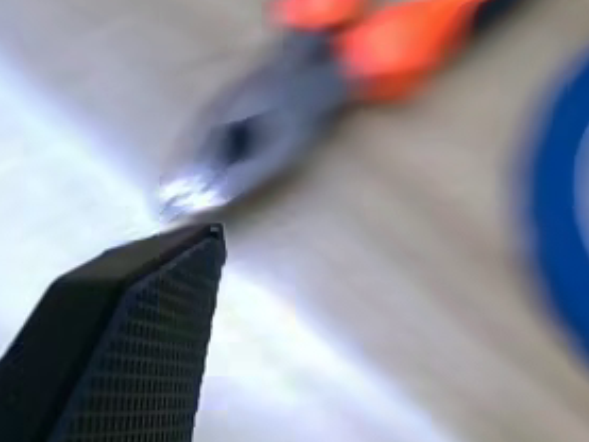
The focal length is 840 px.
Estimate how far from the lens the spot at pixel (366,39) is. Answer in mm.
Somewhere near 205 millimeters.
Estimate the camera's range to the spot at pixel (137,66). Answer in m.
That's 0.207 meters.
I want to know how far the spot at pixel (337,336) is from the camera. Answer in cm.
About 19.4 centimeters.
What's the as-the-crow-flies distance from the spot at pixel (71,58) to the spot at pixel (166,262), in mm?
Around 132 millimeters, point to point.
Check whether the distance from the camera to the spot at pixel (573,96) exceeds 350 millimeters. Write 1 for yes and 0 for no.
0
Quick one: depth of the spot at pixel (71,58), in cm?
Looks like 20.7 centimeters.
